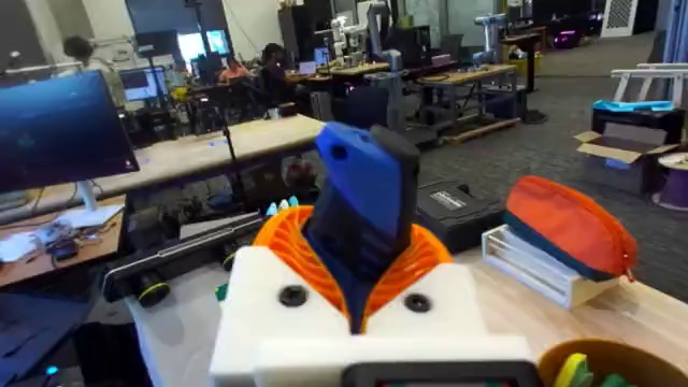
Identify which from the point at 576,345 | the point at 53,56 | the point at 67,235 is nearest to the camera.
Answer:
the point at 576,345

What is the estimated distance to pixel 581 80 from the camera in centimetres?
611.6

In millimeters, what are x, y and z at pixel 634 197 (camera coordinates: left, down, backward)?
(-1953, 61, -2673)

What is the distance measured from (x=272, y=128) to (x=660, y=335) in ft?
7.776

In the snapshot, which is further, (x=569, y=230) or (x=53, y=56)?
(x=53, y=56)

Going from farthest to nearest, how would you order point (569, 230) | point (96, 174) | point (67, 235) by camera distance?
point (96, 174) → point (67, 235) → point (569, 230)

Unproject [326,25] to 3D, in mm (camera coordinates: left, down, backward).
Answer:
(305, -2276, -5477)

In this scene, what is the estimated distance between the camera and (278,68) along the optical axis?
4573 millimetres

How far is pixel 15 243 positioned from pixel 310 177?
1.705m

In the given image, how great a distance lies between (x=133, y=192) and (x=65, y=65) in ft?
12.810

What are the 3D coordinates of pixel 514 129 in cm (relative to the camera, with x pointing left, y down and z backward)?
(-183.4, -65.0, -433.7)

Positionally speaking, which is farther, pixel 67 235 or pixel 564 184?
pixel 564 184

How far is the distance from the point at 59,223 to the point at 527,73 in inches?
216.79

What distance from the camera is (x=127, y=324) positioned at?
26.1 centimetres

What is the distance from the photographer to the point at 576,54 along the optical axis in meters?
6.151

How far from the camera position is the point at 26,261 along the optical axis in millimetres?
1164

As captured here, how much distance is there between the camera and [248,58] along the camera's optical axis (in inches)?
213.68

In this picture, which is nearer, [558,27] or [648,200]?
[648,200]

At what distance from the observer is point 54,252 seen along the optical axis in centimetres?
120.5

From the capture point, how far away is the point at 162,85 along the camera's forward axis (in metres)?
4.044

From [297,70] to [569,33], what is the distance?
417.8 cm

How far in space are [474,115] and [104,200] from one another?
3.987 m

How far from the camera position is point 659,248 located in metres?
2.125
